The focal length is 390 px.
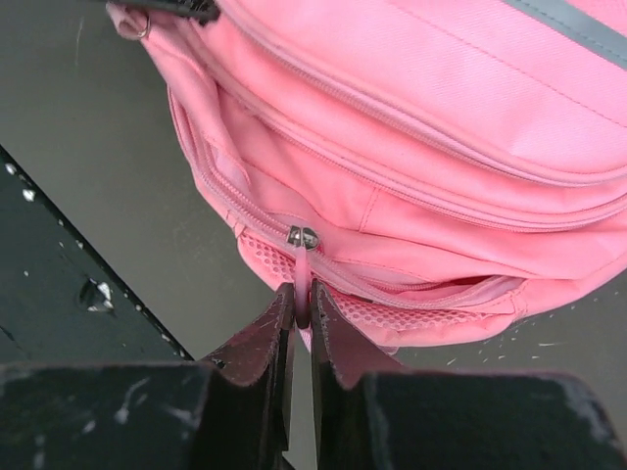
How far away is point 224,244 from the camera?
0.22 m

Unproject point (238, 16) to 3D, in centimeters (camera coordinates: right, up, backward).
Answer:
(-2.8, 8.4, -14.4)

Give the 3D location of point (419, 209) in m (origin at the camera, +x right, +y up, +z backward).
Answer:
(0.050, 0.014, -0.182)

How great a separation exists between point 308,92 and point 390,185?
54mm

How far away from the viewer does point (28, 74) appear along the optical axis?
0.21 meters

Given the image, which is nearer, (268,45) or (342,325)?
(342,325)

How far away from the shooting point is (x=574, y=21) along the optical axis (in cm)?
14.8

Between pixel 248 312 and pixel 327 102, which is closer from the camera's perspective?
pixel 327 102

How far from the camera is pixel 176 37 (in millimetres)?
159

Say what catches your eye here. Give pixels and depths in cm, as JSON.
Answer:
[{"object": "bag", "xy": [441, 117], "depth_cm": 15.4}, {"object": "metal slider", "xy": [302, 238], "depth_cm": 15.9}]

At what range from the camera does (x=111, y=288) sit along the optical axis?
214mm

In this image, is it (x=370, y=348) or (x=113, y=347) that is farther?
(x=113, y=347)

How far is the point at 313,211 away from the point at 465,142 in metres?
0.07

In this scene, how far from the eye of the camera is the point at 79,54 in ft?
0.69

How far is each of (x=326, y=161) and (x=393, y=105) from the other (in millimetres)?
40

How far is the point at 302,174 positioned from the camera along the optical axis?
0.18 metres

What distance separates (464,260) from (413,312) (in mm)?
34

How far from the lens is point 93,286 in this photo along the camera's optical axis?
8.39 inches
